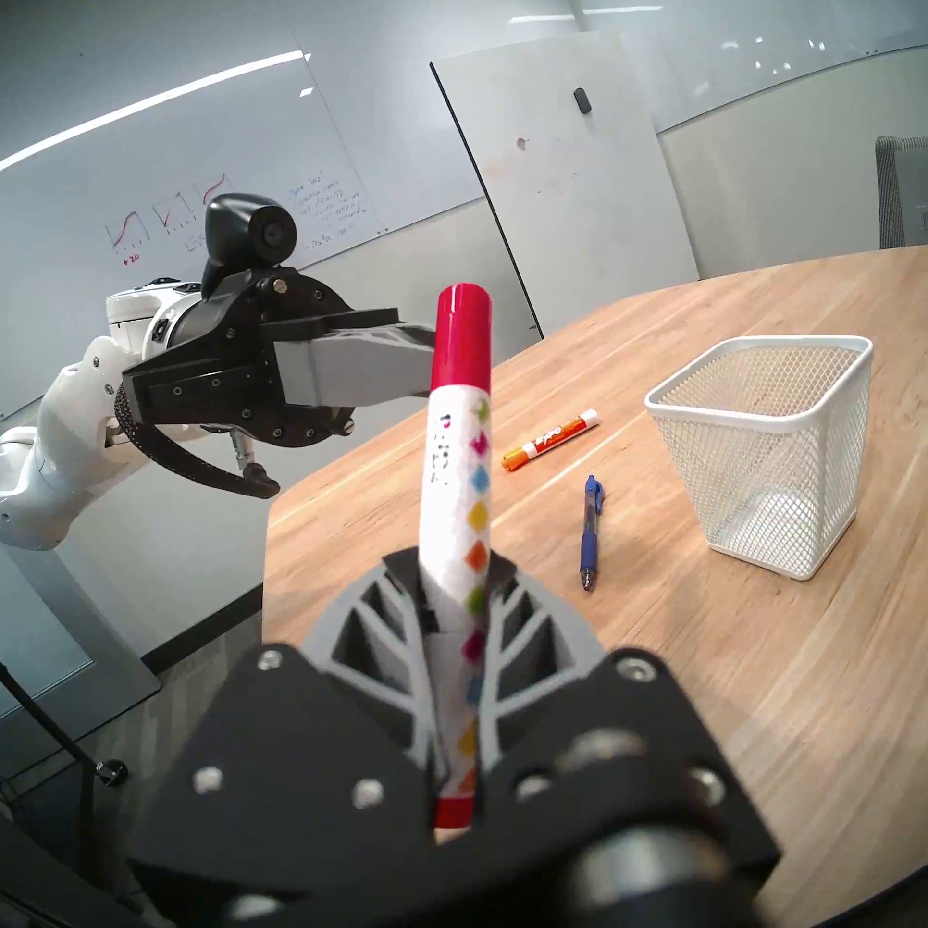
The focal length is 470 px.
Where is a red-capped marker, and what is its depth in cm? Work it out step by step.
Location: (457, 454)
Endpoints: (417, 555), (491, 555)
Apparent span = 491 - 417 = 74 px
Actual span: about 1.8 cm
Distance from the camera = focal length * actual span / apparent span = 470 * 1.8 / 74 = 11.4 cm
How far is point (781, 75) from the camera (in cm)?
175.2
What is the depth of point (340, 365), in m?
0.168
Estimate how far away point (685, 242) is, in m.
2.529
